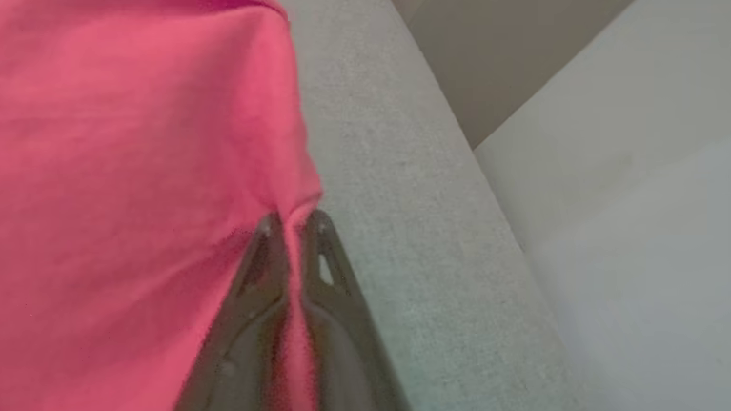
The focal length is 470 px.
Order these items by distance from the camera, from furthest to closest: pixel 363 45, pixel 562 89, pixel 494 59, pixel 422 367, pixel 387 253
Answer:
pixel 562 89
pixel 494 59
pixel 363 45
pixel 387 253
pixel 422 367

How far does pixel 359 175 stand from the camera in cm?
22.7

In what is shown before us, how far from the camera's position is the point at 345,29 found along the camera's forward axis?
29.2 cm

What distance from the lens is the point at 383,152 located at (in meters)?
0.246

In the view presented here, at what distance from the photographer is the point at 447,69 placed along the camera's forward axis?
0.451m

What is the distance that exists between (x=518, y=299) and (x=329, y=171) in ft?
0.356

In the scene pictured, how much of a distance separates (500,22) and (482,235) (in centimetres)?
24.8

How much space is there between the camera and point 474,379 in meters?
0.195

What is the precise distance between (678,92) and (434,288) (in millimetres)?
358

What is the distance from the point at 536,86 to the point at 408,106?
1.032ft

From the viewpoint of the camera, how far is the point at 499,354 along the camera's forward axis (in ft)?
0.692

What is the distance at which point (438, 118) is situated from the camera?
286mm

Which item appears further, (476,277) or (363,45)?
(363,45)

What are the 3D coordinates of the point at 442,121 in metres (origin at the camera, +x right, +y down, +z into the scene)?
(0.045, -0.050, 0.287)

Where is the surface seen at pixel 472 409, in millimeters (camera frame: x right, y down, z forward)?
(39, 76, 185)

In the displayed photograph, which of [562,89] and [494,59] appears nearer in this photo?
[494,59]

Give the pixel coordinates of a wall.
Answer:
[706,142]

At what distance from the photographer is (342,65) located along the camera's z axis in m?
0.268
